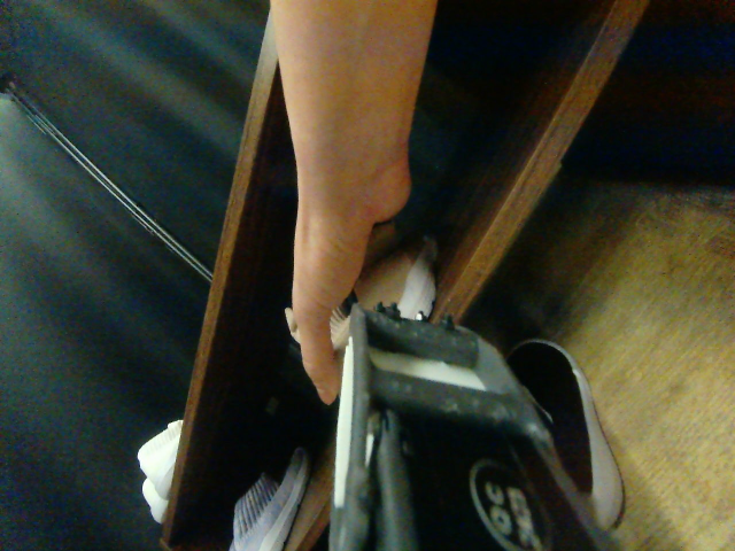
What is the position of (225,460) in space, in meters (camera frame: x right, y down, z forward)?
(-0.122, 0.225, 0.352)

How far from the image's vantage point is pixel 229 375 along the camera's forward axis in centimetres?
28.5

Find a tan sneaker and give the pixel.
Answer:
(396, 281)

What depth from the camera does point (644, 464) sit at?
157 mm

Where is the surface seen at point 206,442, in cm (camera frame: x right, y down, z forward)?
(-12.2, 17.7, 30.2)

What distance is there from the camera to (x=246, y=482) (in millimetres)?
363

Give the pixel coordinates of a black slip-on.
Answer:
(574,419)

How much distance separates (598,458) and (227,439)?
0.306m

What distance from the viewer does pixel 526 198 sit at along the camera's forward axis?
0.148 metres

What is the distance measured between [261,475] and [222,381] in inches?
6.01

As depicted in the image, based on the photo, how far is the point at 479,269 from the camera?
16.2cm

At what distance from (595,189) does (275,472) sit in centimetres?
40.7

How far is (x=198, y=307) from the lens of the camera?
59.9 centimetres

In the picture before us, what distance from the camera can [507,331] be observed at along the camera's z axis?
1.016ft

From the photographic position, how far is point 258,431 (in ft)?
1.273
